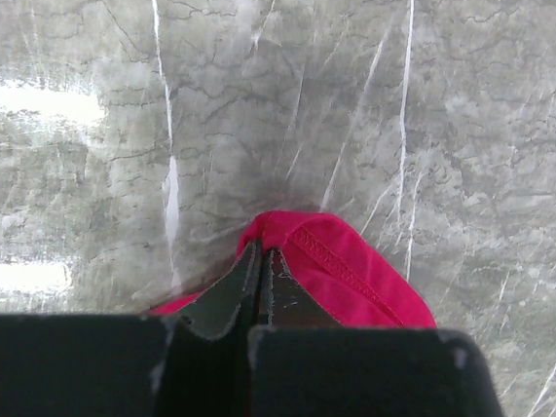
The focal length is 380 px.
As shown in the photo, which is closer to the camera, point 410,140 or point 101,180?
point 101,180

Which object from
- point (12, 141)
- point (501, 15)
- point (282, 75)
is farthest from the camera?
point (501, 15)

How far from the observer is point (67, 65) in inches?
4.77

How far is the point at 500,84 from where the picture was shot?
0.175m

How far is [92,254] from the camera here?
5.40 inches

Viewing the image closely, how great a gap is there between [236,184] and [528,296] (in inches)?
7.21

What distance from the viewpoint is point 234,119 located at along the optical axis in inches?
5.56

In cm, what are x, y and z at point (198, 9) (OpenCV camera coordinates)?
(-2.7, -6.8, 12.9)

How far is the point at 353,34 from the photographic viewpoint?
0.484 ft

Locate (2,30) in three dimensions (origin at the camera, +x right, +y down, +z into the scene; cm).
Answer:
(-8.3, -5.4, 11.4)

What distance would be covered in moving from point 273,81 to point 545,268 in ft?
0.621

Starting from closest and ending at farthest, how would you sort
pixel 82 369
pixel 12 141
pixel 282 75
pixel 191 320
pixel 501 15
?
pixel 82 369 < pixel 191 320 < pixel 12 141 < pixel 282 75 < pixel 501 15

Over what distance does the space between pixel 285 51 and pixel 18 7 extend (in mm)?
85

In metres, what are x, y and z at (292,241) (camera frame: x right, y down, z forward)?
(0.006, 0.014, 0.160)

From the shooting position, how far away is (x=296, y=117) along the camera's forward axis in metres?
0.148

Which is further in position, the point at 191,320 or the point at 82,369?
the point at 191,320

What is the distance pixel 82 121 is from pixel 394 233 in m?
0.135

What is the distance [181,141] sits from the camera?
0.137 meters

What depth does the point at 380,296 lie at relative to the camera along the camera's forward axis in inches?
7.03

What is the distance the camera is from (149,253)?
0.143 m

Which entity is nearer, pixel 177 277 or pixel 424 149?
pixel 177 277

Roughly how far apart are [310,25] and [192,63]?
4.6 centimetres

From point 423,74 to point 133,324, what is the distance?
0.162 metres
